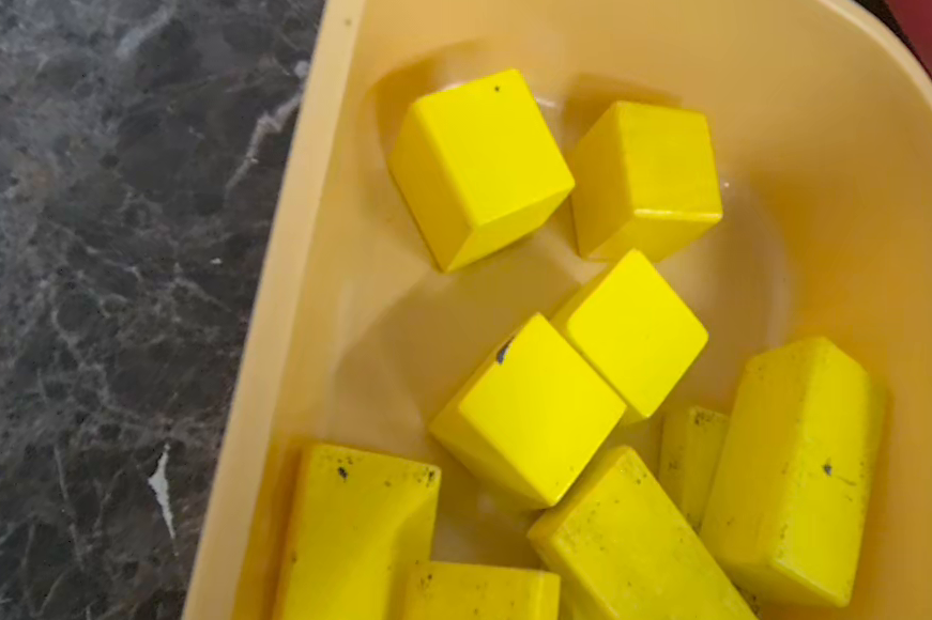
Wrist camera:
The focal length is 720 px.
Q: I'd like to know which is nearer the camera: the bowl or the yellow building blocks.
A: The yellow building blocks sits closer.
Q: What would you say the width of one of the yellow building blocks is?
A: About 1.4 inches, judging by the image.
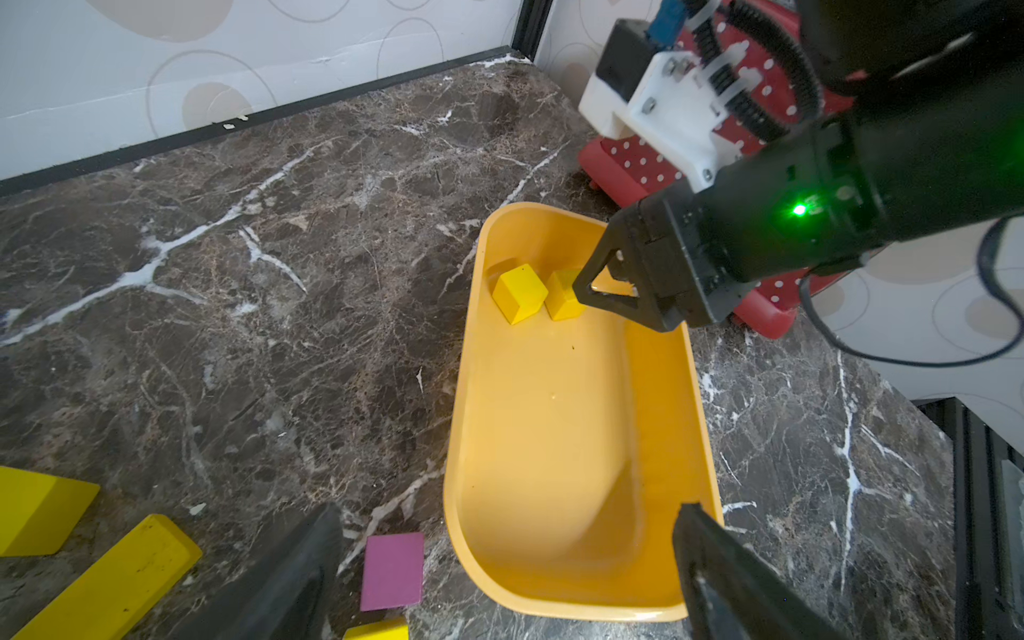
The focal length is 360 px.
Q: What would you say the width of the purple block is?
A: About 1.2 inches, judging by the image.
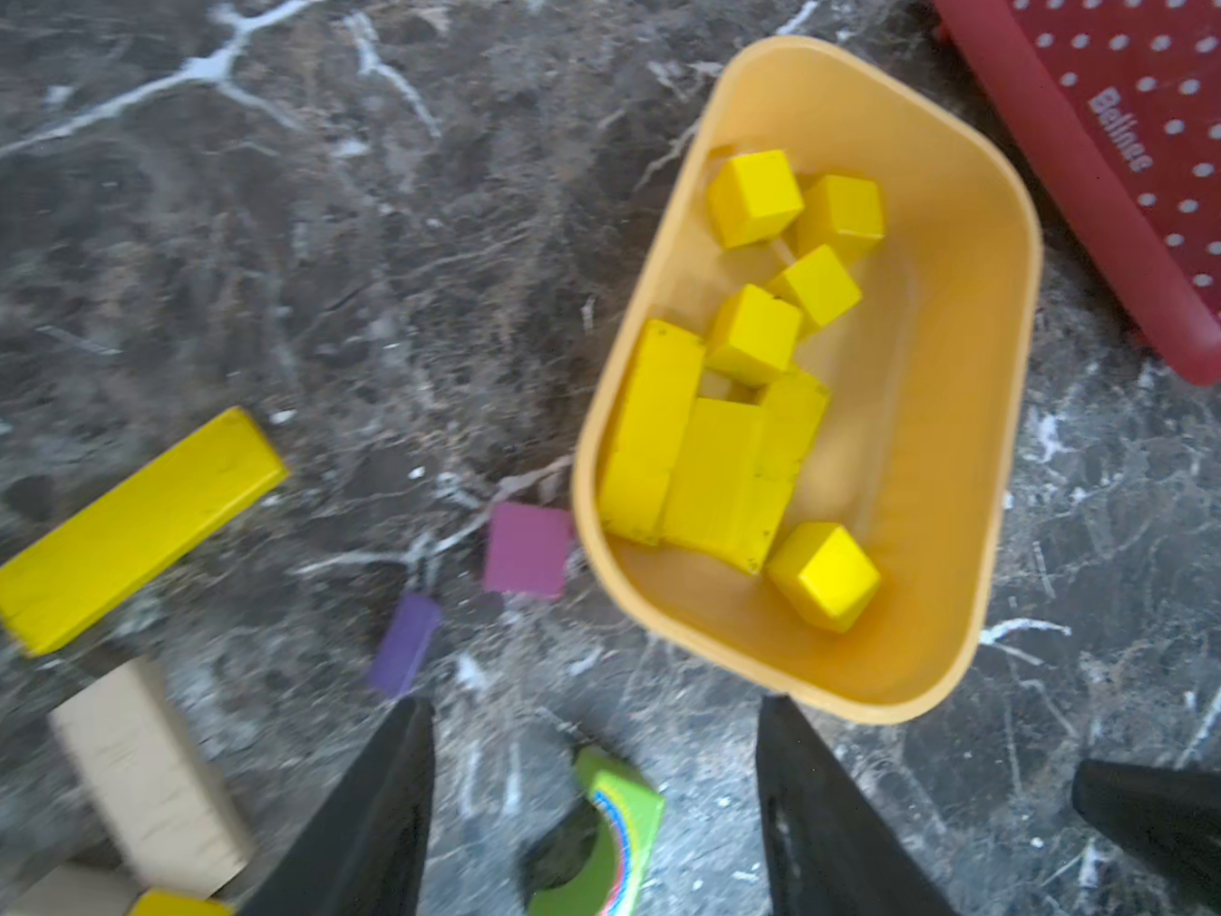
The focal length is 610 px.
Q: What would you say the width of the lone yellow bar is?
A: About 1.3 inches, judging by the image.
